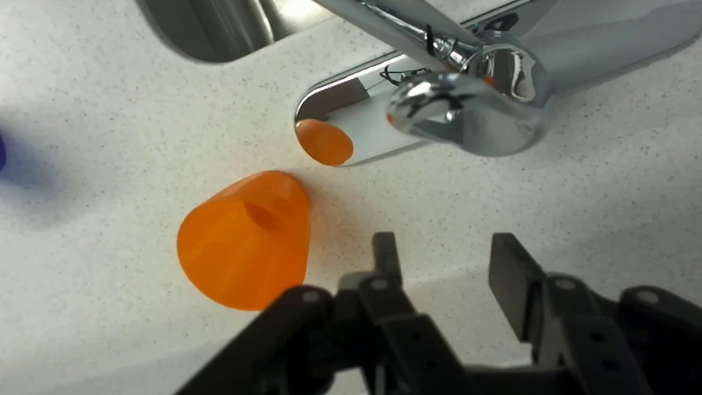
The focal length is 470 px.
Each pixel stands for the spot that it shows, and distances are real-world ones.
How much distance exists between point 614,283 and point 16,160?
448 millimetres

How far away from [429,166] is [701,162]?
0.171 m

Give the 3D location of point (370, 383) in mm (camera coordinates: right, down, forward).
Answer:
(5, 47, 117)

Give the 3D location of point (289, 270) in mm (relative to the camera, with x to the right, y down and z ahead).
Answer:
(-37, 44, 280)

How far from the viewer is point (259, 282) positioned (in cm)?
29.6

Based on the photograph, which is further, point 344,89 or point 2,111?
point 2,111

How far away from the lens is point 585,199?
12.34 inches

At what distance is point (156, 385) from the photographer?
382mm

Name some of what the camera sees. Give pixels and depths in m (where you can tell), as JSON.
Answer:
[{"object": "orange cup", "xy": [245, 247], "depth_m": 0.322}, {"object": "lever", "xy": [464, 116]}]

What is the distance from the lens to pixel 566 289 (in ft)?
0.403

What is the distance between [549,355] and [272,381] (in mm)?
65

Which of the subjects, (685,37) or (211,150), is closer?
(685,37)

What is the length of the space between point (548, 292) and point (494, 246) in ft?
0.145

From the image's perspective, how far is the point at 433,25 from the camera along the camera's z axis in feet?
0.733

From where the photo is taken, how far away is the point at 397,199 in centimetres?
32.9

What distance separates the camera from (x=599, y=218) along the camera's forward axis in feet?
1.042

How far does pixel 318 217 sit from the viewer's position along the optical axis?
342 millimetres

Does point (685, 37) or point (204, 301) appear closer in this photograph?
point (685, 37)
